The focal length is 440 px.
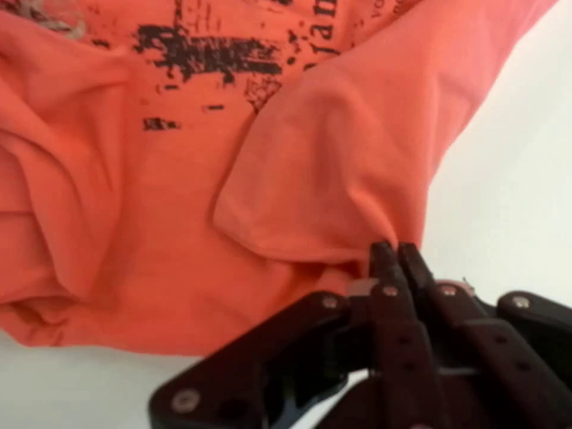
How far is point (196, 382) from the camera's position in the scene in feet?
0.302

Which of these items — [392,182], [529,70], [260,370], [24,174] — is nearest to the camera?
[260,370]

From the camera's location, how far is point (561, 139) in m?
0.230

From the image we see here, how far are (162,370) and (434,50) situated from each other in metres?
0.215

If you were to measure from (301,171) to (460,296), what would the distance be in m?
0.092

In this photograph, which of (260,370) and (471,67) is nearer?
(260,370)

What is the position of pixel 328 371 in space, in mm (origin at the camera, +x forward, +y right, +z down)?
(123, 12, 44)

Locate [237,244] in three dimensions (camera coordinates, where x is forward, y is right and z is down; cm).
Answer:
(21.9, -2.4, 1.5)

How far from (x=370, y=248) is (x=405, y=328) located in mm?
66

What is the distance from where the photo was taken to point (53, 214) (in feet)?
0.645

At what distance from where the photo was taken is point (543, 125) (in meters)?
0.227

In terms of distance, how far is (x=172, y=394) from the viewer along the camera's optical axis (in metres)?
0.089

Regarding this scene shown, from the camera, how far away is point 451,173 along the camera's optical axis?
23.2cm

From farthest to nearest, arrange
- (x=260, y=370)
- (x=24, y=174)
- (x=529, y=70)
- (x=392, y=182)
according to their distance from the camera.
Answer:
1. (x=529, y=70)
2. (x=24, y=174)
3. (x=392, y=182)
4. (x=260, y=370)

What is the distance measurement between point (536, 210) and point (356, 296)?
6.51 inches

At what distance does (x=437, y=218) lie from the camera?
239mm

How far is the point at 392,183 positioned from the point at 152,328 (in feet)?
0.452

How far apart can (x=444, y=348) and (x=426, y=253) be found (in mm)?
139

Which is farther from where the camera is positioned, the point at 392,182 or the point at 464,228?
the point at 464,228

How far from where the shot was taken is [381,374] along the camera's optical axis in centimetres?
8.6

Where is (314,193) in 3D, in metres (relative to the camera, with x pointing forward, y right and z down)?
(0.190, 0.012, -0.009)

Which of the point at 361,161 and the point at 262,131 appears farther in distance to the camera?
the point at 262,131

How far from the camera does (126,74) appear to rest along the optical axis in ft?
0.661
